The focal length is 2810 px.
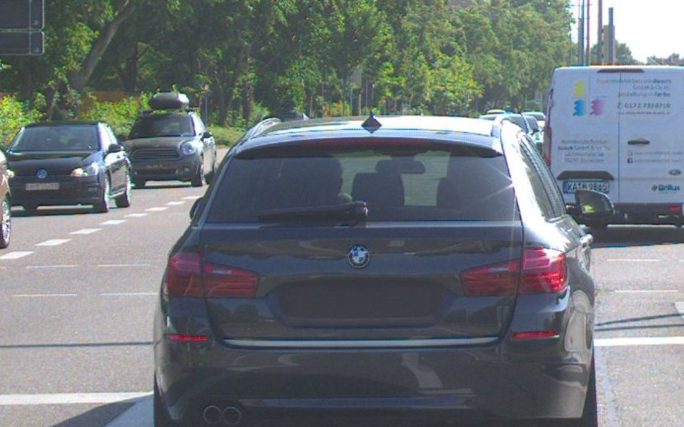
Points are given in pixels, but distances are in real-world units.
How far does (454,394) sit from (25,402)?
14.9ft

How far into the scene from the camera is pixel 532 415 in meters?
10.7

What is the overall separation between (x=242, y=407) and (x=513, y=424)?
3.38 ft

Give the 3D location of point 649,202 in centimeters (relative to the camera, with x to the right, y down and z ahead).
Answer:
(333, -12, 3037)

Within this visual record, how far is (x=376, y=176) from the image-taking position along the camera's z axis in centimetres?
1088

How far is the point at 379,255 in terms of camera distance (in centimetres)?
1079

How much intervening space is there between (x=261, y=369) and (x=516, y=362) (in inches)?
38.3

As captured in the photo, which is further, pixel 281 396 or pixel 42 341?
pixel 42 341

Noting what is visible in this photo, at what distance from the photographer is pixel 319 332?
1073cm

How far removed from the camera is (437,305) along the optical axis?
10829 mm

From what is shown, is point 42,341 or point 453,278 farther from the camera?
point 42,341

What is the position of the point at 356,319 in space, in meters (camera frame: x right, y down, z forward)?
(0.06, 0.40, 10.78)

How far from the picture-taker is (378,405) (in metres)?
10.7

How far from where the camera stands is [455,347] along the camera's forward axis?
10740mm

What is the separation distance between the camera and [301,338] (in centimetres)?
1079

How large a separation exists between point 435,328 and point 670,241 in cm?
1986

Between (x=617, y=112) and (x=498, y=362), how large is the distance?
19.9 m

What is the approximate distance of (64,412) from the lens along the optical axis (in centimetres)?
1428

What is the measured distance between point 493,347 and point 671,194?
782 inches

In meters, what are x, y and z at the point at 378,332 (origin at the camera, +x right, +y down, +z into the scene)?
(0.14, 0.45, 10.77)
